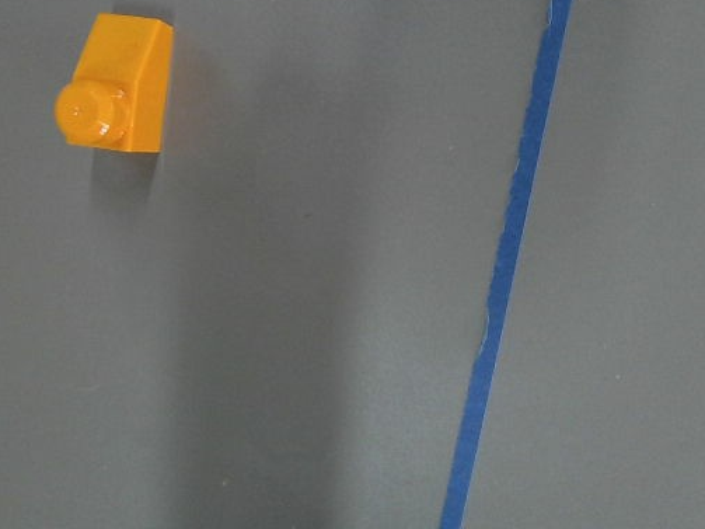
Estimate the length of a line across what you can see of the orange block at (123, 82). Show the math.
True size ~ 4.5 cm
Edges: (73, 76), (167, 88)
Size in the image = sqrt((167 - 73)**2 + (88 - 76)**2) = 95 px
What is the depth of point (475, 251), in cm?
31.1
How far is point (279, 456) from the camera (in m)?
0.329
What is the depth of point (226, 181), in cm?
32.3
